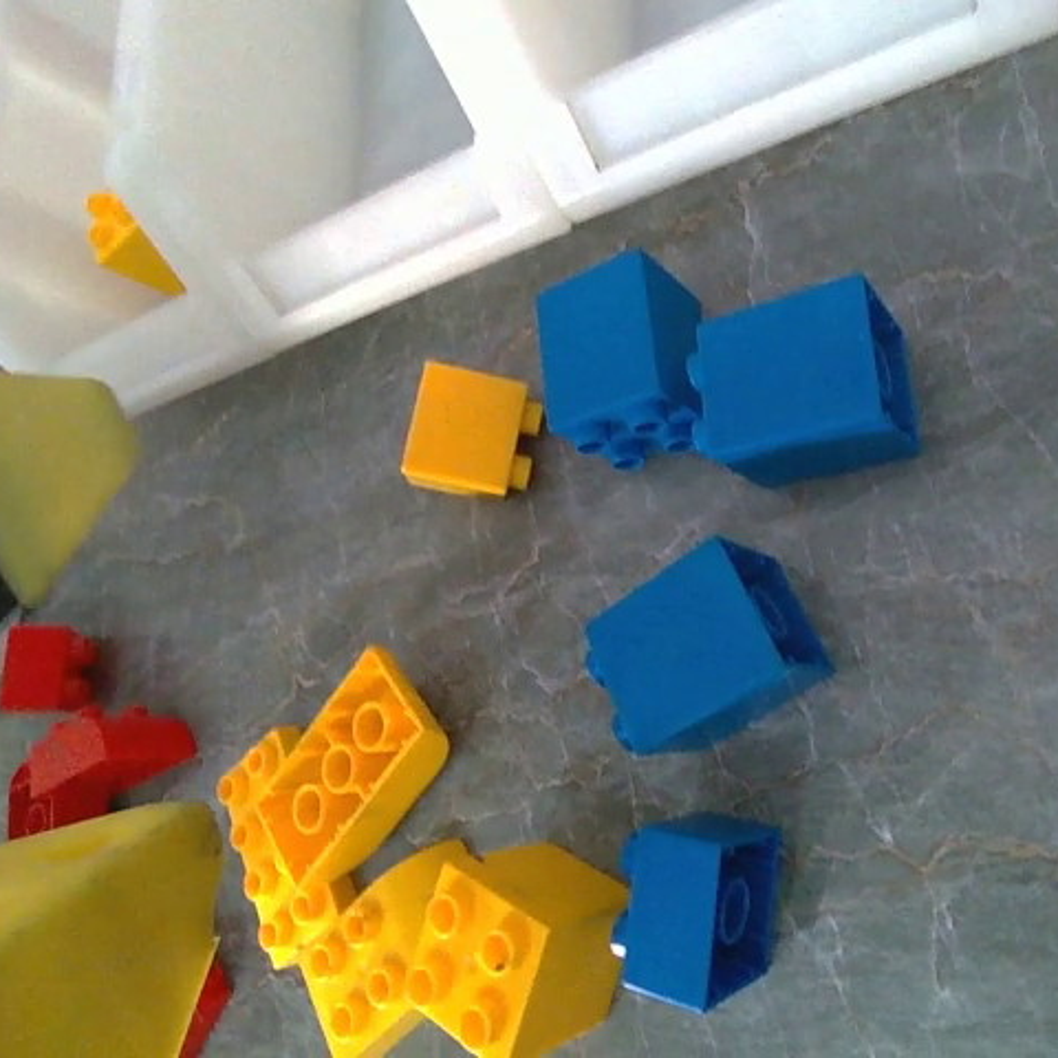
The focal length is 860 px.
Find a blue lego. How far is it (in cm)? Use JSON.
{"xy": [713, 644], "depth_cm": 17.6}
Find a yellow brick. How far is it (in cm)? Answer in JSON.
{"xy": [472, 417], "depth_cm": 23.7}
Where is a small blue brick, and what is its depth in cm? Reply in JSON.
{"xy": [693, 931], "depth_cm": 16.6}
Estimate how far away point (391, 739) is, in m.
0.232
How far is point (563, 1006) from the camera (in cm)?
18.7
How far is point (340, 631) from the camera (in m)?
0.279
